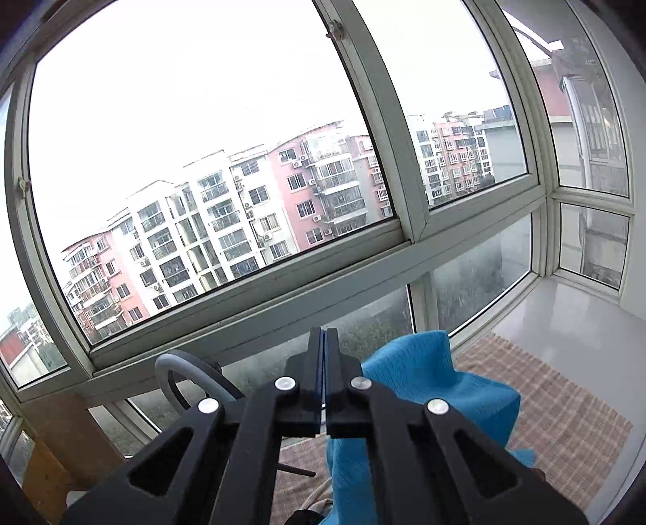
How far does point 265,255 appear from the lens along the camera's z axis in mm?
470

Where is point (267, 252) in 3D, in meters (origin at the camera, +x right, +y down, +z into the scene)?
(-0.107, -0.033, 0.471)

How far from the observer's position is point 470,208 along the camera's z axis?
0.523 meters

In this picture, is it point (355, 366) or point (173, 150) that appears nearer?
point (355, 366)

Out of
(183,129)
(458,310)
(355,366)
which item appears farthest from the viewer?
(458,310)

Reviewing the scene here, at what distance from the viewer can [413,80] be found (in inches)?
16.37

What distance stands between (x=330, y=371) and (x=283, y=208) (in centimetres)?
41.8

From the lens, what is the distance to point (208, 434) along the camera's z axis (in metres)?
0.053

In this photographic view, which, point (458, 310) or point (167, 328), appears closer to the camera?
point (167, 328)

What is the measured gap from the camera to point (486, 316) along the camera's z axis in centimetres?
70.1

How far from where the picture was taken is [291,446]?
0.514m

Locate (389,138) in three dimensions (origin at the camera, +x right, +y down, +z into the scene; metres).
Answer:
(0.130, -0.259, 0.431)

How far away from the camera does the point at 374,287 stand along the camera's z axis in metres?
0.488

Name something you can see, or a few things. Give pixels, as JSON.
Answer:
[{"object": "blue garment", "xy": [424, 380]}]

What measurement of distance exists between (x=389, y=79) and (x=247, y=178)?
0.343 meters

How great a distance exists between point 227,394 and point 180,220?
32.4 cm

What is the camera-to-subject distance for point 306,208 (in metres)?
0.480

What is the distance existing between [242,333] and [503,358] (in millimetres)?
681
